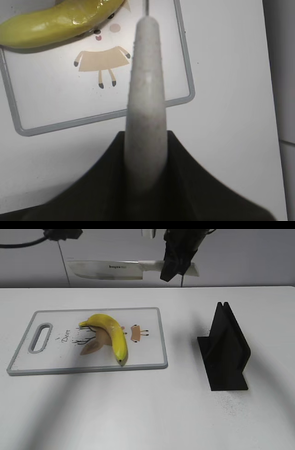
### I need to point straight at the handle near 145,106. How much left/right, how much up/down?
Move 1 millimetre to the left and 35 millimetres up to align with the handle near 145,106.

